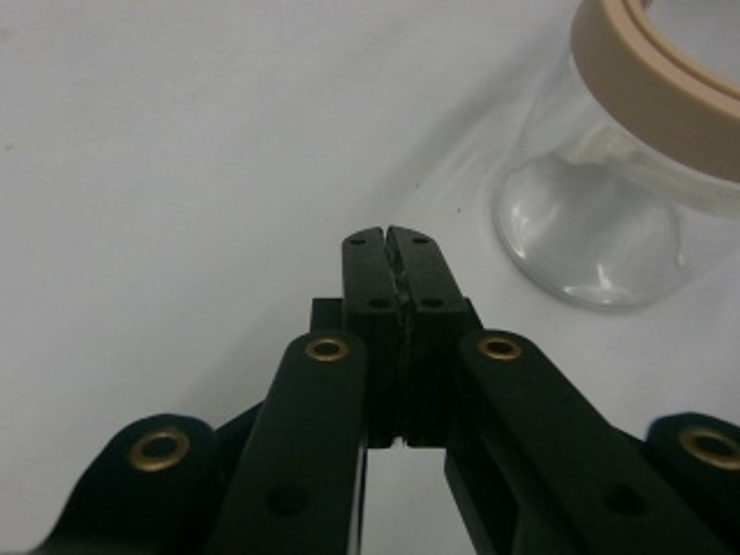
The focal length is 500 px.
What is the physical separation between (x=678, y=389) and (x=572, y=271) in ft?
0.17

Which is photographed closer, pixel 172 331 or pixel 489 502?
pixel 489 502

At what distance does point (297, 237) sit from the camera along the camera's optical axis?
0.623 feet

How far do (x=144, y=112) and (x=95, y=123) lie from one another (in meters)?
0.02

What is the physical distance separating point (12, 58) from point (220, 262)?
0.15 meters

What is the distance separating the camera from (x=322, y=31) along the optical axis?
0.24 meters

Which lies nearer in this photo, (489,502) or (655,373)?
(489,502)

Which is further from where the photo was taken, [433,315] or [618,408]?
[618,408]

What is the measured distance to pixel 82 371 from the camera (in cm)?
16.0

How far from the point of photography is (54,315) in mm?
168

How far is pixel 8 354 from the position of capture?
16.1cm

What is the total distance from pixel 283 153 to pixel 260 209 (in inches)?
1.13

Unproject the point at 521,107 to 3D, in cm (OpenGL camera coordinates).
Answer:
(6.8, 7.7, -22.9)

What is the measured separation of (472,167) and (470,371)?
15.4 centimetres

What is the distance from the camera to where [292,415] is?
0.06m

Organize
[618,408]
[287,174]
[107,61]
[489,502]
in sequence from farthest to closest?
[107,61] > [287,174] > [618,408] > [489,502]

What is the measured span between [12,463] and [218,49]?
18.8 cm

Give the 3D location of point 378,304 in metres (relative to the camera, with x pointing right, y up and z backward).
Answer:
(0.001, -0.005, -0.088)

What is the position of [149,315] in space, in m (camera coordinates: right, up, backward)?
(-0.077, -0.013, -0.171)

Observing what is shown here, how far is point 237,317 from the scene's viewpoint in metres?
0.17

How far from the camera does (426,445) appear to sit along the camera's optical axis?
0.09m

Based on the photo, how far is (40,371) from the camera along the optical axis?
159 millimetres

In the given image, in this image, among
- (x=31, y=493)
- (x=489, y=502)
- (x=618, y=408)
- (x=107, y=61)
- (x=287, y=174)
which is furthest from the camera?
(x=107, y=61)
